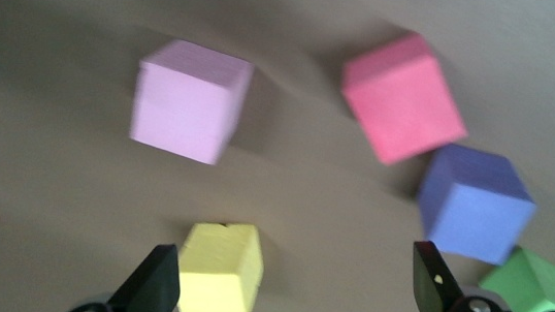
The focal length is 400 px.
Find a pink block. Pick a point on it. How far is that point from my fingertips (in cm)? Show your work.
Where the fingertips would meet: pixel (296, 247), depth ≈ 16.4 cm
Pink block: pixel (395, 90), depth ≈ 25.4 cm
Forward = object depth − fingertip depth = 25.4 − 16.4 = 9.0 cm
Right of the fingertips ≈ 5.7 cm
Down from the fingertips ≈ -6.7 cm
Straight-line distance = √(forward² + right² + down²) = √(9.0² + 5.7² + (-6.7)²) = 12.6 cm
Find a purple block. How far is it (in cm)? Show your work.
Location: (478, 208)
Edges: (419, 190), (529, 218)
Span in pixels = √((529 − 419)² + (218 − 190)²) = 114 px
True span ≈ 8.6 cm
Distance from the camera = focal length × true span / span in pixels = 400 × 8.6 / 114 = 30.2 cm
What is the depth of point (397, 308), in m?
0.408
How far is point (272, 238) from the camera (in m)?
0.385
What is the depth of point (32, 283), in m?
0.439
